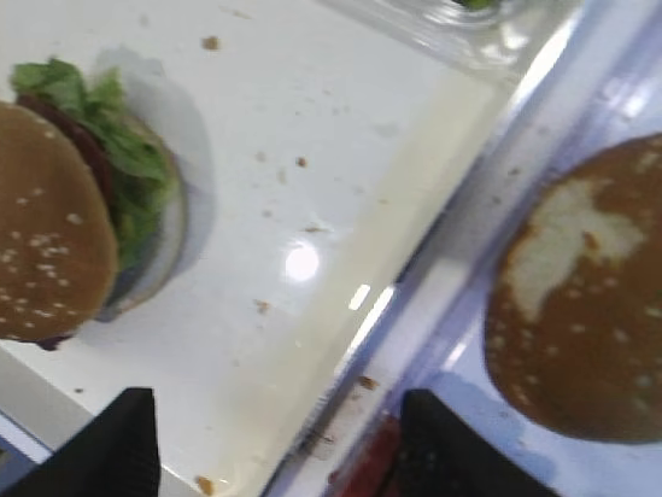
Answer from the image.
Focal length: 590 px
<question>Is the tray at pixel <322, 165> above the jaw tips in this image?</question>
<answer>yes</answer>
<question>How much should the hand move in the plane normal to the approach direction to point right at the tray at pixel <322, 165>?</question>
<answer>right 0.7 in and up 1.1 in</answer>
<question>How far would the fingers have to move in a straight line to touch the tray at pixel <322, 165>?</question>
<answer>about 5.2 in</answer>
